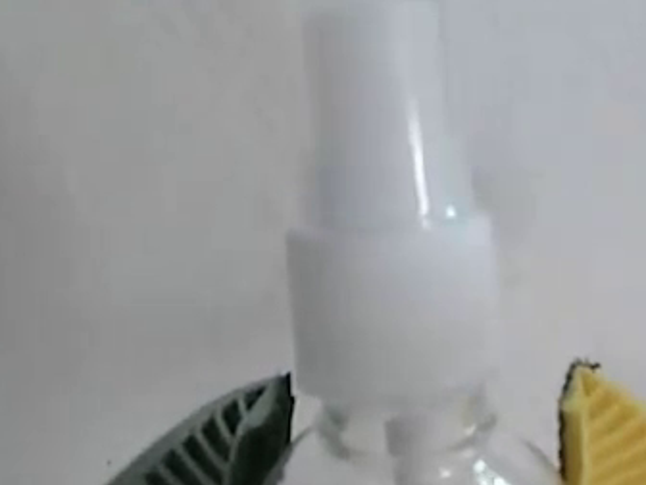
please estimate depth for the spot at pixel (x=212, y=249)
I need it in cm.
17.7cm

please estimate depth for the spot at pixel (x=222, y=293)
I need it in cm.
17.5cm

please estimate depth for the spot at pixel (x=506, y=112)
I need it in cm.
19.0cm

